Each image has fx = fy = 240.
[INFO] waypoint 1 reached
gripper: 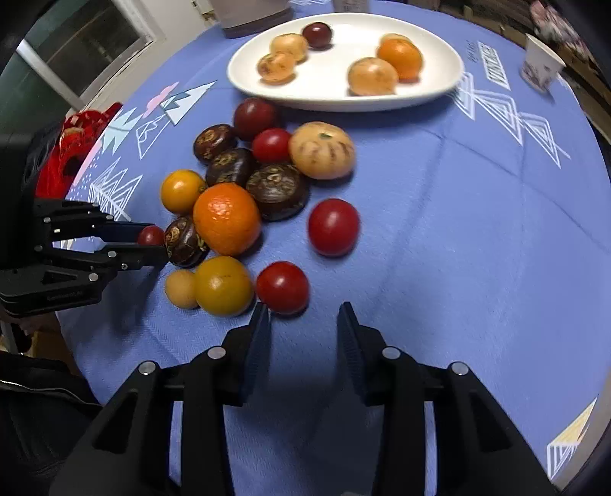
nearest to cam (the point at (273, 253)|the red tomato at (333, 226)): the red tomato at (333, 226)
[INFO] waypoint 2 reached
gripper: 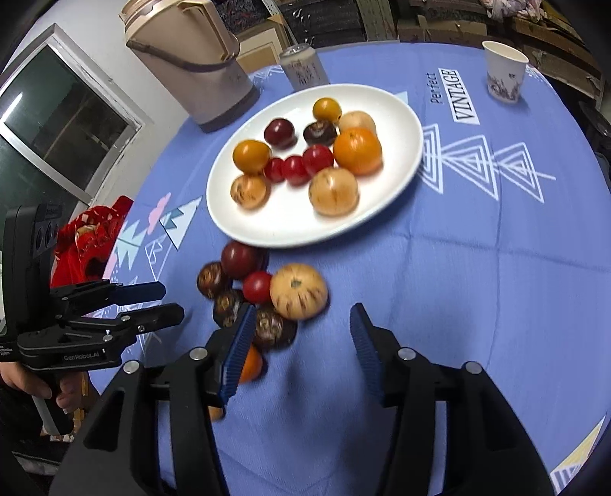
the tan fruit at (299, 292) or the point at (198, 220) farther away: the point at (198, 220)
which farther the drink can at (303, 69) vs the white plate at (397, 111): the drink can
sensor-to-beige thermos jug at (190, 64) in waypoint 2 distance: 268 millimetres
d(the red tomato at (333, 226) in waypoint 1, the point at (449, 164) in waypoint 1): 112 millimetres
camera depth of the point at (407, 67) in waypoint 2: 284 millimetres
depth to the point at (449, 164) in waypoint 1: 145 millimetres
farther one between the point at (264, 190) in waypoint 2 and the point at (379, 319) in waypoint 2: the point at (264, 190) in waypoint 2
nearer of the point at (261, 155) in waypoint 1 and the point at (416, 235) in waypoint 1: the point at (416, 235) in waypoint 1
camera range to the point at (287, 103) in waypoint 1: 157 millimetres
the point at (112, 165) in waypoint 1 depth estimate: 254 millimetres
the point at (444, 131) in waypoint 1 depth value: 153 millimetres
